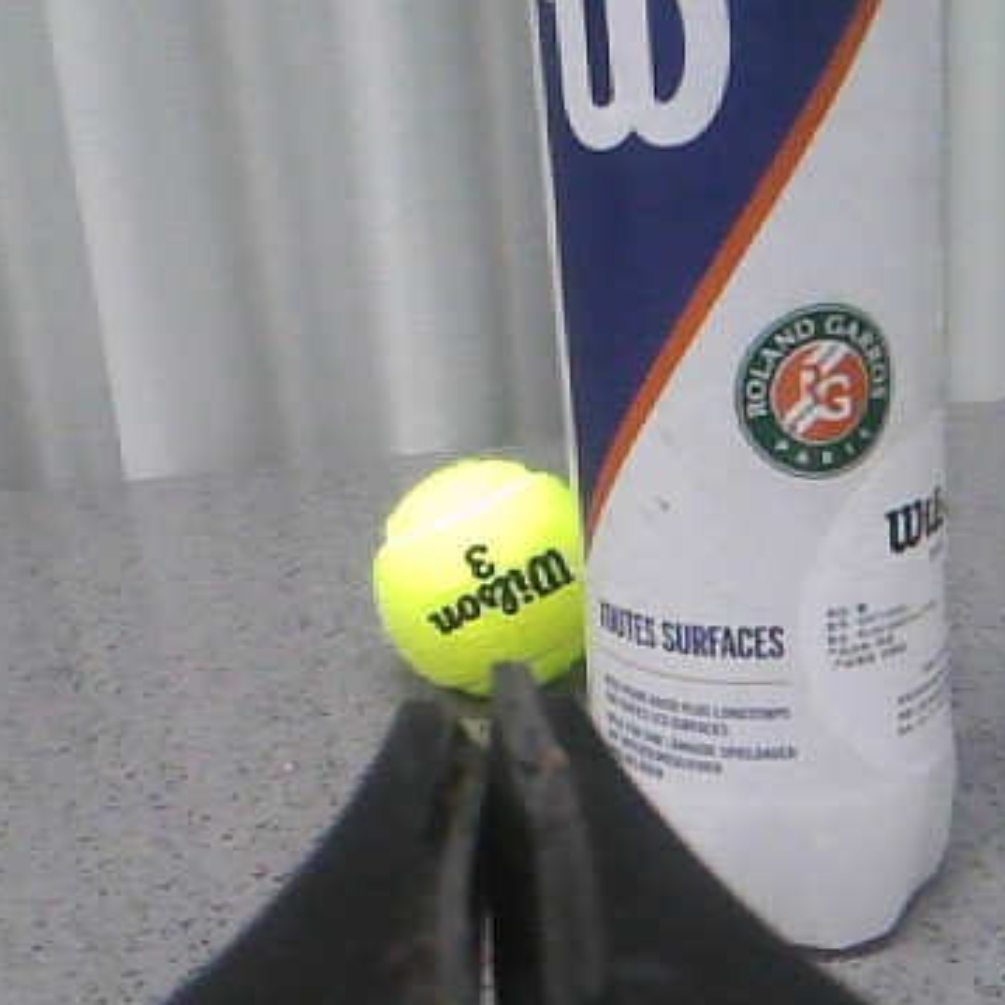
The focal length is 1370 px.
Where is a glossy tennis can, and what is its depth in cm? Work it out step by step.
Position in the image: (756, 394)
Edges: (567, 406), (941, 400)
Span in pixels = √((941 − 567)² + (406 − 400)²) = 374 px
Actual span ≈ 6.7 cm
Depth = focal length × actual span ÷ span in pixels = 1370 × 6.7 ÷ 374 = 24.5 cm
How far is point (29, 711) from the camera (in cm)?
42.7
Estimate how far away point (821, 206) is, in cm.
22.7
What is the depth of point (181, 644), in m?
0.467
